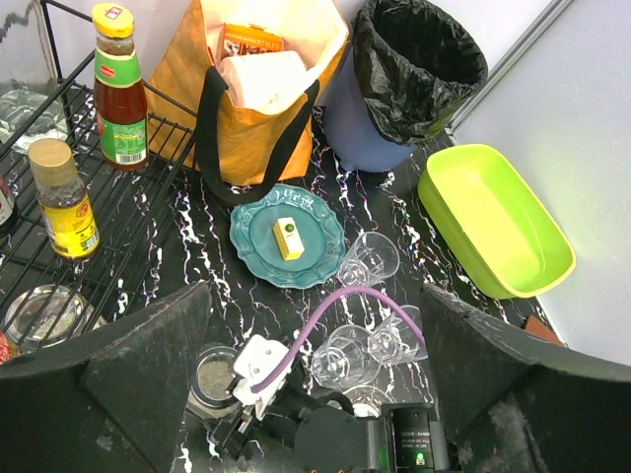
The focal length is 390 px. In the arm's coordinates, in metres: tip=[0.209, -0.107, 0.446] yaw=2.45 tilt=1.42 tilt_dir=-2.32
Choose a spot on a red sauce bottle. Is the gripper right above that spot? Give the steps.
Red sauce bottle: at (119, 89)
Going straight down, the gripper lands at: (195, 414)
Error right in the image: about -0.143 m
Error up in the image: about 0.261 m
Image right, in the arm's axes = (cos(yaw), sin(yaw)) = (cos(2.45), sin(2.45)) = (-0.770, 0.638)
Image up, in the arm's axes = (-sin(yaw), cos(yaw)) = (-0.638, -0.770)
Move = error right * image right + error up * image up = -0.143 * (-0.770, 0.638) + 0.261 * (-0.638, -0.770) = (-0.056, -0.292) m
New position = tip + move = (0.209, -0.107) + (-0.056, -0.292) = (0.153, -0.399) m
Distance to move = sqrt((-0.056)^2 + (-0.292)^2) = 0.297 m
Lined up (within 0.02 m)? 0.297 >= 0.02, so no
